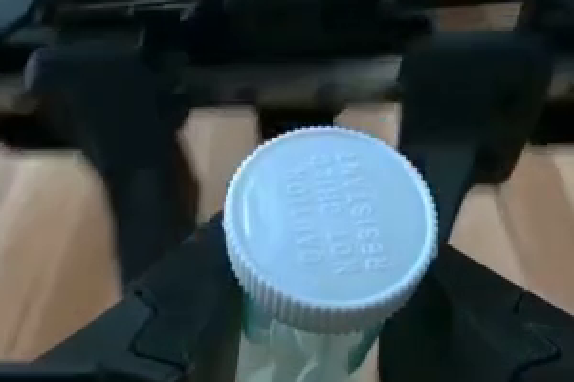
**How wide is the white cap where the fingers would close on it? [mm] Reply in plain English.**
The breadth of the white cap is about 27 millimetres.

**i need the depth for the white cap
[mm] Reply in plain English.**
The white cap has a depth from the camera of 77 millimetres.

